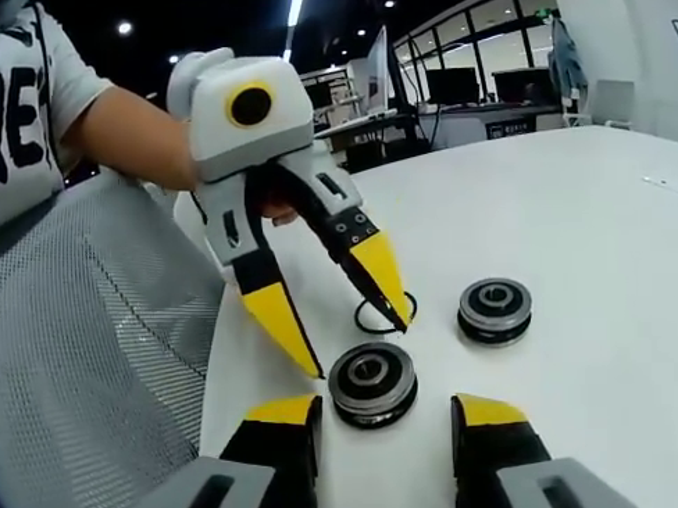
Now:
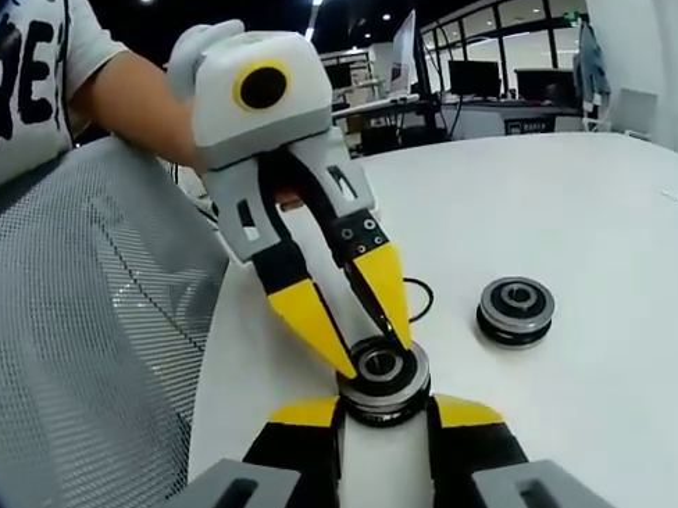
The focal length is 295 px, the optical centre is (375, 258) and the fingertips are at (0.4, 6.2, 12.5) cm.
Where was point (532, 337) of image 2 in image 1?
[513, 334]
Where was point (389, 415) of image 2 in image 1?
[380, 417]
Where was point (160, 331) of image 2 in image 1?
[164, 362]
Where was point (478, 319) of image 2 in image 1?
[459, 322]
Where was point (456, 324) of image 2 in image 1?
[437, 327]
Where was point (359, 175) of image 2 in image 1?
[346, 179]
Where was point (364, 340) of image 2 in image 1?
[354, 348]
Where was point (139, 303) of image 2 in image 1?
[142, 337]
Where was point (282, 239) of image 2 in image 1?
[260, 247]
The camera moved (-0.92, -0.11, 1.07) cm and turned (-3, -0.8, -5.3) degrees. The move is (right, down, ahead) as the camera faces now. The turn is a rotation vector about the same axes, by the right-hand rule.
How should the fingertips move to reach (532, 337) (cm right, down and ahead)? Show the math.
Same point in image 1: (513, 334)
Lens distortion: too large to triangulate
Depth by eye ≈ 13.3 cm
Right of the camera ≈ 8.1 cm
Down from the camera ≈ 4.1 cm
Offset = (right, down, depth) - fingertips = (8.1, 4.1, 13.3) - (0.4, 6.2, 12.5) = (7.7, -2.1, 0.8) cm
Would the fingertips close on that exact spot? no
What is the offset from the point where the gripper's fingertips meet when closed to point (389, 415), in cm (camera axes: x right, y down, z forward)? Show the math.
Same point in image 1: (380, 417)
Lens distortion: too large to triangulate
Depth by eye ≈ 11.1 cm
Right of the camera ≈ 0.6 cm
Down from the camera ≈ 6.6 cm
Offset = (right, down, depth) - fingertips = (0.6, 6.6, 11.1) - (0.4, 6.2, 12.5) = (0.2, 0.4, -1.4) cm
Would the fingertips close on that exact spot? yes
